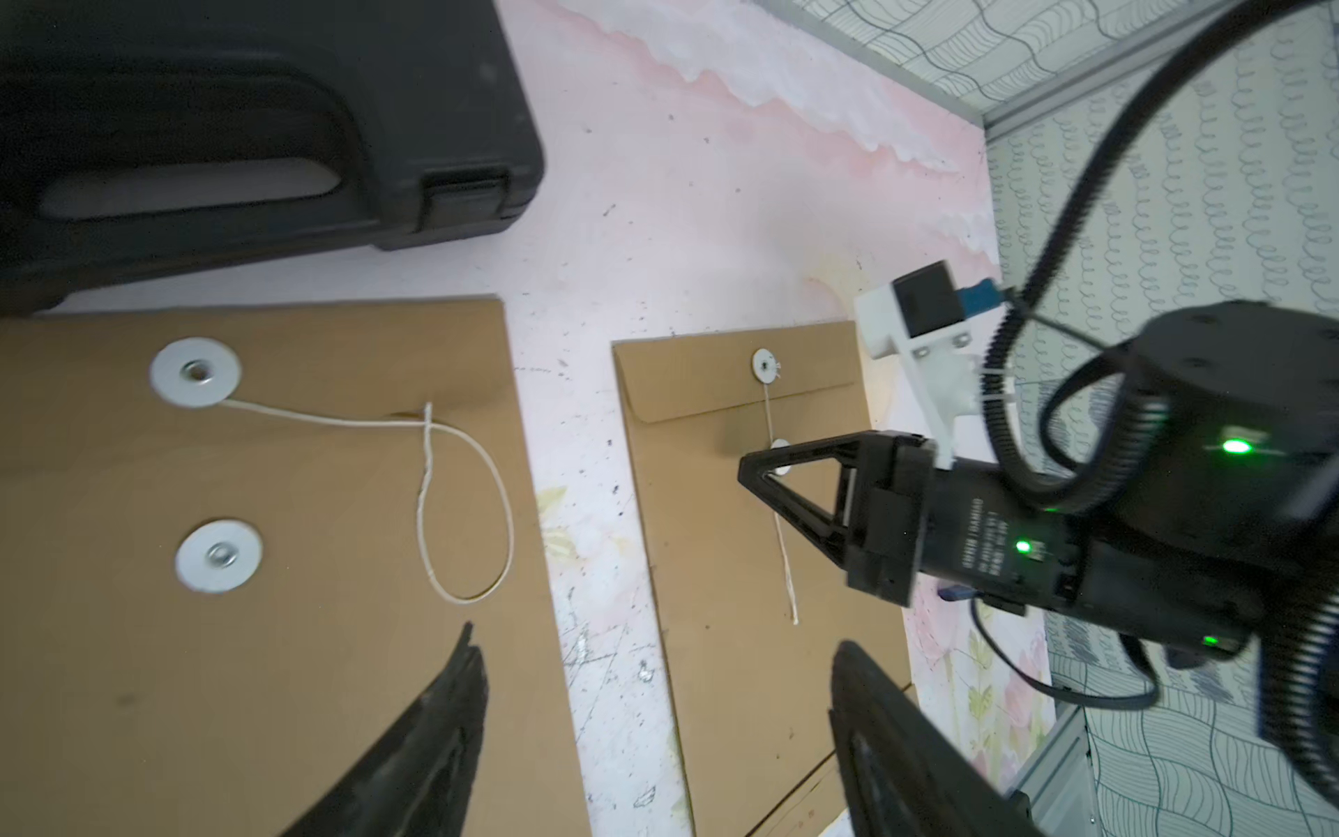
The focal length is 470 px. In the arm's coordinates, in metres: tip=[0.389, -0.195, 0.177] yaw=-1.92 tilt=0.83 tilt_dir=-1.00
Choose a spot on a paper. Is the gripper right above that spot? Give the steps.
Paper: pixel (750, 667)
Spot straight below the gripper: (477, 567)
Gap right in the image ≈ 0.176 m
Gap up in the image ≈ -0.073 m
Image right, in the arm's axes = (cos(yaw), sin(yaw)) = (cos(-1.92), sin(-1.92)) = (-0.342, -0.940)
Image up, in the arm's axes = (-sin(yaw), cos(yaw)) = (0.940, -0.342)
Move = gap right × image right + gap up × image up = 0.176 × (-0.342, -0.940) + (-0.073) × (0.940, -0.342) = (-0.129, -0.140) m
Target = tip + move = (0.389, -0.195) + (-0.129, -0.140) = (0.260, -0.335) m
Length of the move = √((-0.129)² + (-0.140)²) = 0.190 m
Lined up (within 0.02 m)? 0.190 ≥ 0.02, so no
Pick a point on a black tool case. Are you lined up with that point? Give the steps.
Black tool case: pixel (374, 88)
Spot straight below the gripper: (477, 567)
Gap right in the image ≈ -0.058 m
Gap up in the image ≈ 0.160 m
Image right, in the arm's axes = (cos(yaw), sin(yaw)) = (cos(-1.92), sin(-1.92)) = (-0.342, -0.940)
Image up, in the arm's axes = (-sin(yaw), cos(yaw)) = (0.940, -0.342)
Move = gap right × image right + gap up × image up = -0.058 × (-0.342, -0.940) + 0.160 × (0.940, -0.342) = (0.170, 0.000) m
Target = tip + move = (0.389, -0.195) + (0.170, 0.000) = (0.559, -0.195) m
Length of the move = √(0.170² + 0.000²) = 0.170 m
Lined up (within 0.02 m)? 0.170 ≥ 0.02, so no
